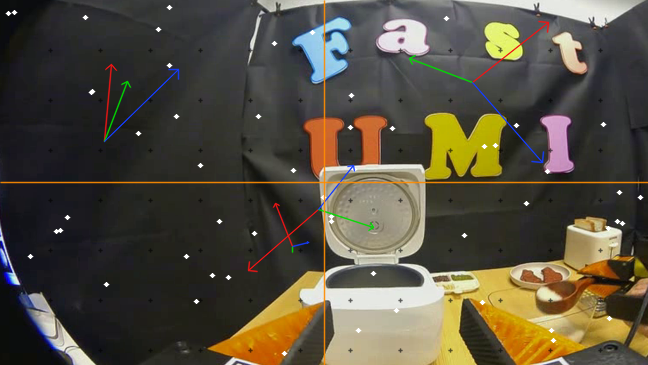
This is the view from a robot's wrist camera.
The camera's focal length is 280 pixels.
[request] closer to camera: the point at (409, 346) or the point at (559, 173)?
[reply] the point at (409, 346)
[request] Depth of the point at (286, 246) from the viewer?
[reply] about 1.063 m
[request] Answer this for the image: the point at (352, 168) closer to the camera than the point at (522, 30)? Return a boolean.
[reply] true
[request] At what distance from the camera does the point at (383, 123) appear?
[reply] about 0.985 m
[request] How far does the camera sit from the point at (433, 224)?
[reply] about 0.951 m
